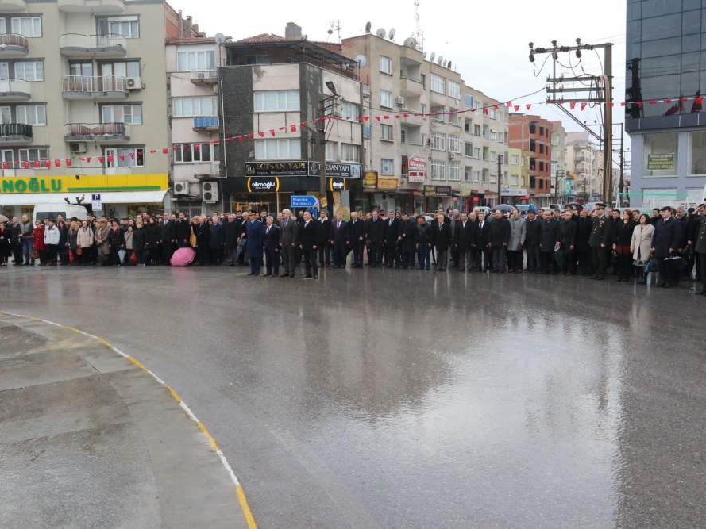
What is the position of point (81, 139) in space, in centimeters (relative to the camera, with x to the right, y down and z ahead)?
(-1790, -827, 4328)

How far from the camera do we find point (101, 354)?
28.5 feet

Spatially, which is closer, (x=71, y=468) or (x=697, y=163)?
(x=71, y=468)

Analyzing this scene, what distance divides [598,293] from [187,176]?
34.8 metres

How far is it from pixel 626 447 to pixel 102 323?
893 cm

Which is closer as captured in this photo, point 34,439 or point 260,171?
point 34,439

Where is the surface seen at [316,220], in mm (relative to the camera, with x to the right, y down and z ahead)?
(-1016, -1218, 18165)

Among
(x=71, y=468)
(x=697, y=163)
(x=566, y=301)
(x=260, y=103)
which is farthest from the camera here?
(x=260, y=103)

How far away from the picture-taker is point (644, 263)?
15293 mm

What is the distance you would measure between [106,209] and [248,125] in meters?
11.2

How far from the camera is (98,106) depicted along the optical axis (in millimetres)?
43980

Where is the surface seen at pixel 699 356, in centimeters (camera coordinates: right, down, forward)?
(431, 115, 802)

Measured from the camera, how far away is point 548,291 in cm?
1413

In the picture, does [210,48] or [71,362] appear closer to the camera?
[71,362]

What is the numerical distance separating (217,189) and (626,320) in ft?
119

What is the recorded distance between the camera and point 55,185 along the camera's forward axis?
4366cm

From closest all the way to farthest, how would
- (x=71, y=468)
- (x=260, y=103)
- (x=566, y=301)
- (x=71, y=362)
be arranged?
(x=71, y=468) < (x=71, y=362) < (x=566, y=301) < (x=260, y=103)

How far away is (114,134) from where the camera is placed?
42.9m

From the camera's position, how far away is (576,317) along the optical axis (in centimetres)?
1082

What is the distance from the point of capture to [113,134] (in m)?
43.0

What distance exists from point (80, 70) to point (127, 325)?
127 ft

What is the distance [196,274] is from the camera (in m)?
19.1

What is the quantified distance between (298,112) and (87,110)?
1430cm
